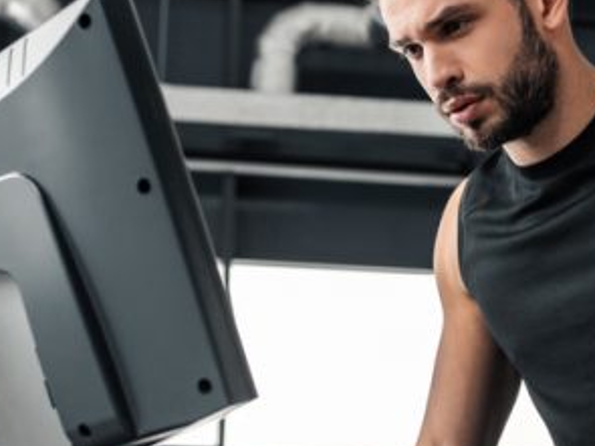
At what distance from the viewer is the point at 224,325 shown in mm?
862

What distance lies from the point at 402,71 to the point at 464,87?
373cm

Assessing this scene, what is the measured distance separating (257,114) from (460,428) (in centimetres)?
309

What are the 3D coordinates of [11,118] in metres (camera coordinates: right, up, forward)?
(-0.16, 0.06, 0.92)

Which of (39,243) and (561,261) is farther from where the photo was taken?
(561,261)

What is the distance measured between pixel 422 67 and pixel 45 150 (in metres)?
0.51

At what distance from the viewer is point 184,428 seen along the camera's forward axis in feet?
2.89

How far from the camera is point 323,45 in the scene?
16.4 feet

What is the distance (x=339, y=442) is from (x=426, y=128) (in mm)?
929

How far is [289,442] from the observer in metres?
4.61

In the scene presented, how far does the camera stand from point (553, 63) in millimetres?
1369

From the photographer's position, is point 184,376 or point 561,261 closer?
point 184,376

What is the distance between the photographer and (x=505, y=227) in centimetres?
141

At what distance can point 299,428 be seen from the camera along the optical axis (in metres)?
4.63

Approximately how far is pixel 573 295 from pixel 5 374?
54cm

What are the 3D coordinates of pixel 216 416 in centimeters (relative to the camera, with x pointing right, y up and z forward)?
(-4, -10, 86)

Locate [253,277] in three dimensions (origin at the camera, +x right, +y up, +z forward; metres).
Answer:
(-0.13, -0.16, 4.77)

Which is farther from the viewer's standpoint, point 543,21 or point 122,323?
point 543,21

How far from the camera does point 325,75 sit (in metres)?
5.02

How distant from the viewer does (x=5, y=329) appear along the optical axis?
940 mm

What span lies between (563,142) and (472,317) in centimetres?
21
